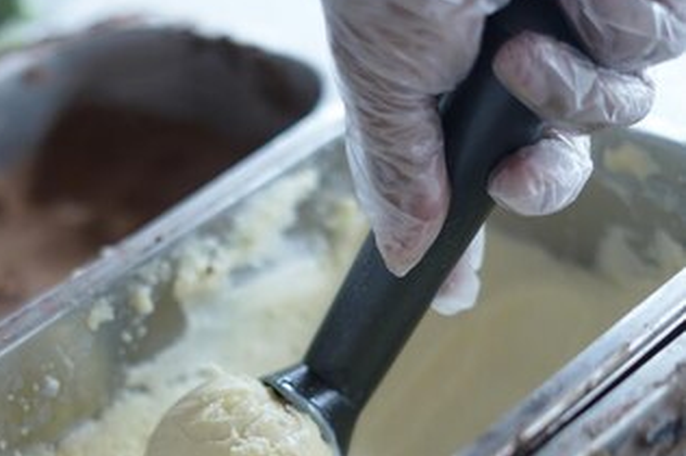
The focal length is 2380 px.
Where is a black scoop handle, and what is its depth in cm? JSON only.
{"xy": [407, 298], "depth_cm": 61.4}
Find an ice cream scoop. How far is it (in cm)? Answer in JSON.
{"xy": [374, 313], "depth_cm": 61.7}
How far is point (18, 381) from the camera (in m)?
0.646
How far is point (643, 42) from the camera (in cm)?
57.5
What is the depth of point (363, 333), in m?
0.621
